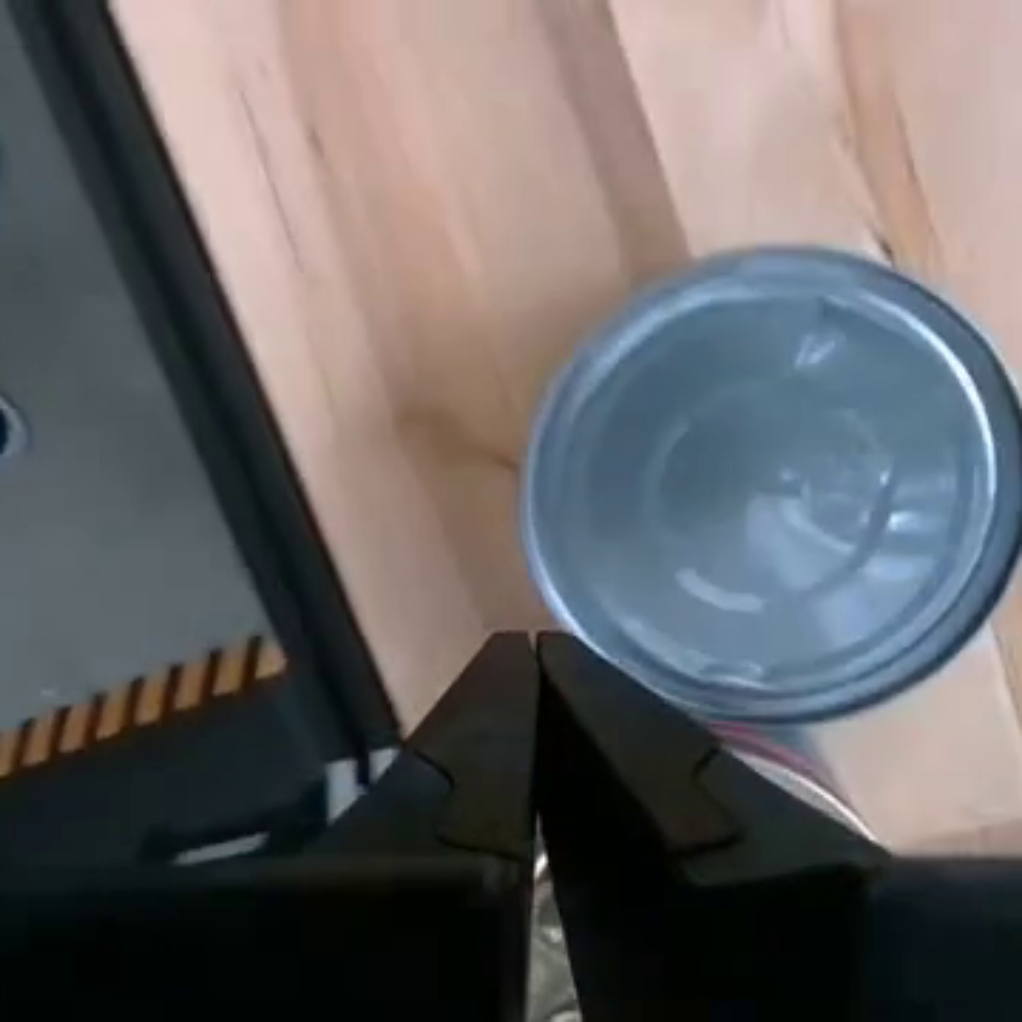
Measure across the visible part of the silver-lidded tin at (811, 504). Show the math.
Actual span ~ 8.3 cm
Endpoints: (582, 345), (981, 622)
Span in the image = sqrt((981 - 582)**2 + (622 - 345)**2) = 486 px
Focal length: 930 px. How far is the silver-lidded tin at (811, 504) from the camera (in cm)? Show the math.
Distance = focal length * actual span / span in the image = 930 * 8.3 / 486 = 15.9 cm
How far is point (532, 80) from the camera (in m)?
0.178
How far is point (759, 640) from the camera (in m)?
0.163
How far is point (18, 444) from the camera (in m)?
1.153
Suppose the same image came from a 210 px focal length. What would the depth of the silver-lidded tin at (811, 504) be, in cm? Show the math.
Distance = focal length * actual span / span in the image = 210 * 8.3 / 486 = 3.6 cm
